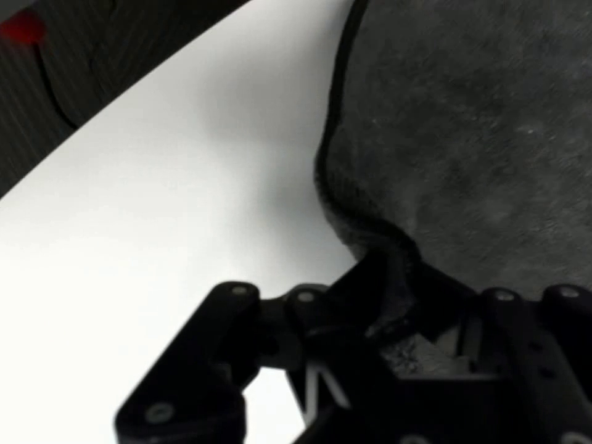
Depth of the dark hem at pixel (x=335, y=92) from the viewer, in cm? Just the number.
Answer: 22
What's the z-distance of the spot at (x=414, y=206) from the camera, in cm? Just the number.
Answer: 22
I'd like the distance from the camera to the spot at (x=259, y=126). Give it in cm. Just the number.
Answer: 23
